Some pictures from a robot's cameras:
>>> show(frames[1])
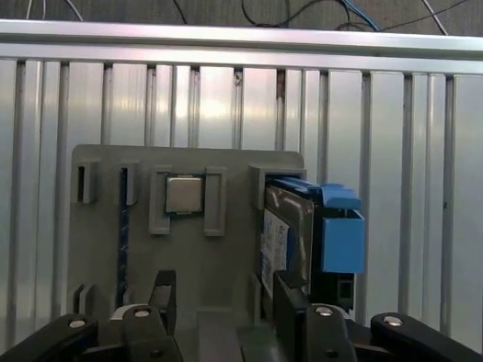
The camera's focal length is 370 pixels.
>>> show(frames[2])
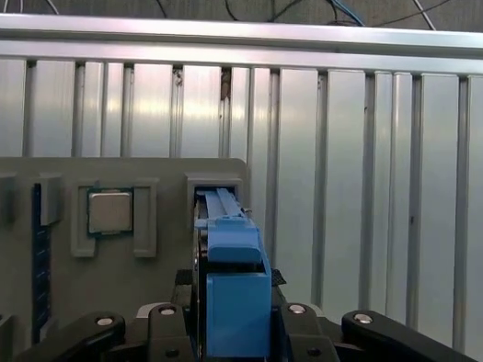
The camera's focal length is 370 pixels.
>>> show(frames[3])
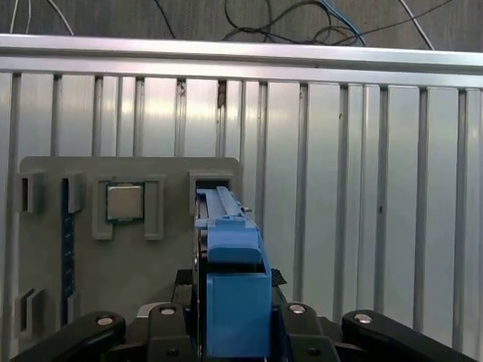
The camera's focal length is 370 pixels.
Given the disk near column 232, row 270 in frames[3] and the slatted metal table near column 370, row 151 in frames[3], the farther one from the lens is the slatted metal table.
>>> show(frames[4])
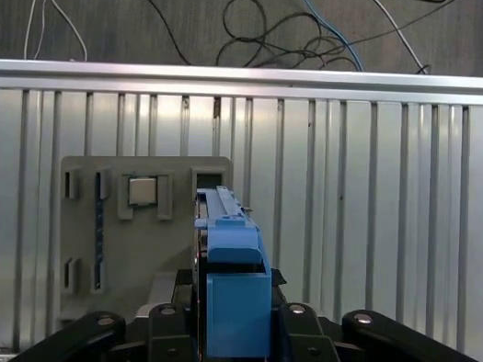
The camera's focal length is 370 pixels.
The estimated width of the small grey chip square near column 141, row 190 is 1.2 inches.
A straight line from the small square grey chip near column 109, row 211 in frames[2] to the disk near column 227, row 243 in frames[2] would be 6.8 inches long.
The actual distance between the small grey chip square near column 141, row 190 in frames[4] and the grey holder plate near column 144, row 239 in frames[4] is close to 2.4 inches.
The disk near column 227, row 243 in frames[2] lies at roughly 4.9 inches from the camera.
